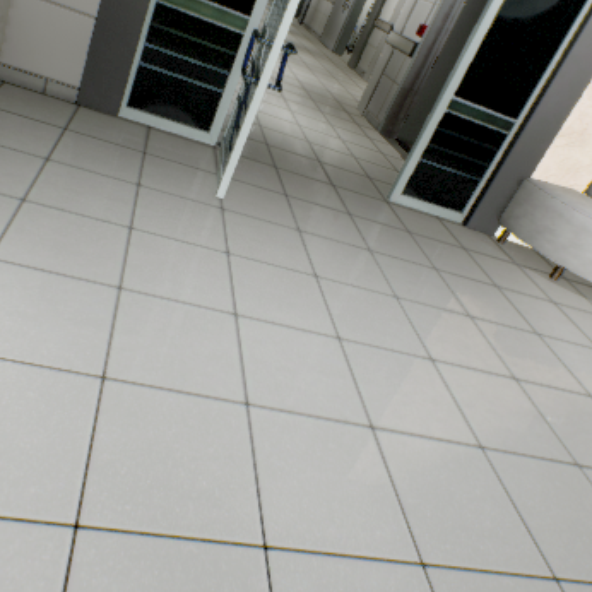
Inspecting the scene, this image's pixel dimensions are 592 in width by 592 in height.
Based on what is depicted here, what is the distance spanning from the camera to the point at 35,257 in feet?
7.01

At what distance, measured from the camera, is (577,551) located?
2117mm

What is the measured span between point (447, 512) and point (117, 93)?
3192mm

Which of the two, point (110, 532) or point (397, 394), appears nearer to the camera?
point (110, 532)

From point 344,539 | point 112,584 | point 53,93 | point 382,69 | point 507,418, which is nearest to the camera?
point 112,584

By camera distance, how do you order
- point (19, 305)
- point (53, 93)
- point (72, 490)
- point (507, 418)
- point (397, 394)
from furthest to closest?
point (53, 93) > point (507, 418) > point (397, 394) > point (19, 305) > point (72, 490)

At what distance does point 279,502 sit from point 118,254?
126 centimetres

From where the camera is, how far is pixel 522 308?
3756mm

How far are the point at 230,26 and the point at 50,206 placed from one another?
1.92 m

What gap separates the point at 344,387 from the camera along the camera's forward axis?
230 cm

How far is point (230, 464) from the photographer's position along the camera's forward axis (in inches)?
69.5

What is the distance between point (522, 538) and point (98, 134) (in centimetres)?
302

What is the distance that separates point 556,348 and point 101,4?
3.56 metres

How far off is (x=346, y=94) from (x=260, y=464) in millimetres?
7389

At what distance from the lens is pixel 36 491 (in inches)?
56.8

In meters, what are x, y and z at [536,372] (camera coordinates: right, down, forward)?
(1.26, 0.37, 3.09)

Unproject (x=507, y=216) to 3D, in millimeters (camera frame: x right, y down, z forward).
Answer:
(1751, -697, 4635)

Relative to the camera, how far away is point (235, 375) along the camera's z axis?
209 cm

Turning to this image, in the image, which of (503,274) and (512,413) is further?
(503,274)

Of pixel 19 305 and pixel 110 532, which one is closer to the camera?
pixel 110 532

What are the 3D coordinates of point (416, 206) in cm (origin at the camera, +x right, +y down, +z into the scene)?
(101, -79, 464)

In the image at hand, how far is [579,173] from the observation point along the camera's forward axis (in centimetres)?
468

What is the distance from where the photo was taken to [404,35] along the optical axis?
6.60 meters
